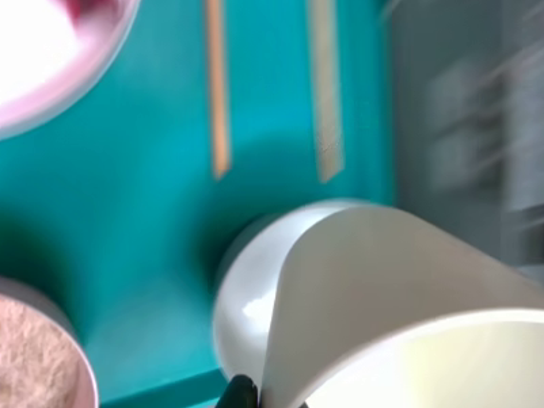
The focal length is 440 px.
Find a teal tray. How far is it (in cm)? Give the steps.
Position in the image: (82, 208)
Edge pixels: (80, 101), (210, 400)
Apparent size = √((210 - 80)² + (400 - 101)²) = 326 px
Real size ≈ 18.3 cm
Distance = focal length × real size / apparent size = 440 × 18.3 / 326 = 24.7 cm
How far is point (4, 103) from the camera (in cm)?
19.5
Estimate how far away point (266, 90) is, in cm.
23.8
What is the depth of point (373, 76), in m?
0.248
